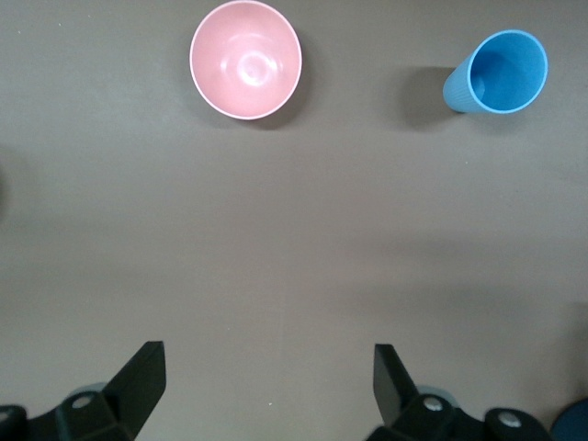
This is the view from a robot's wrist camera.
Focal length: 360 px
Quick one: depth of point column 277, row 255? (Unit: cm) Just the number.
52.0
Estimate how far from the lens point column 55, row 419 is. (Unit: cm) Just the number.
10.0
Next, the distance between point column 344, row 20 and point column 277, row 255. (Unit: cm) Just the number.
33.0
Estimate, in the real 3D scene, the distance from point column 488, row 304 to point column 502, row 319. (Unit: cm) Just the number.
3.2
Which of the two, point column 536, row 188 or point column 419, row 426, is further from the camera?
point column 536, row 188
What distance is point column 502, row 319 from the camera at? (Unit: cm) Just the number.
52.3
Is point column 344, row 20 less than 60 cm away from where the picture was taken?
yes
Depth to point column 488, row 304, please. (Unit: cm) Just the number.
52.0
